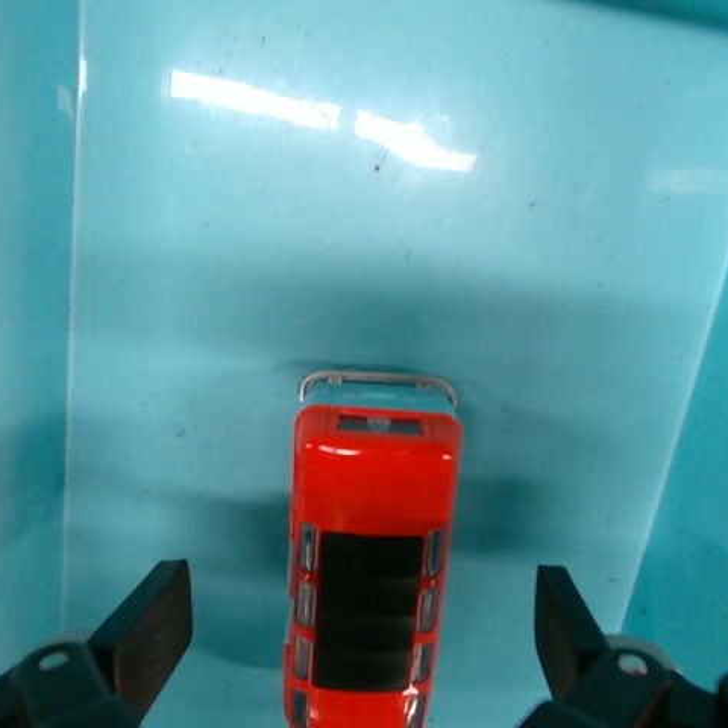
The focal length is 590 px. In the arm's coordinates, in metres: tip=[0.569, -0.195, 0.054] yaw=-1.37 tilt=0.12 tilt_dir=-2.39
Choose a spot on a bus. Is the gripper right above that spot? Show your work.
Bus: pixel (375, 516)
Spot straight below the gripper: (368, 579)
Error right in the picture ≈ 0.002 m
Error up in the picture ≈ 0.021 m
Picture right, in the arm's axes = (cos(yaw), sin(yaw)) = (cos(-1.37), sin(-1.37)) = (0.199, -0.980)
Picture up, in the arm's axes = (-sin(yaw), cos(yaw)) = (0.980, 0.199)
Move = error right × picture right + error up × picture up = 0.002 × (0.199, -0.980) + 0.021 × (0.980, 0.199) = (0.021, 0.002) m
Goal = tip + move = (0.569, -0.195) + (0.021, 0.002) = (0.590, -0.193) m
Length of the move = √(0.021² + 0.002²) = 0.021 m
Lined up (within 0.02 m)? 0.021 ≥ 0.02, so no
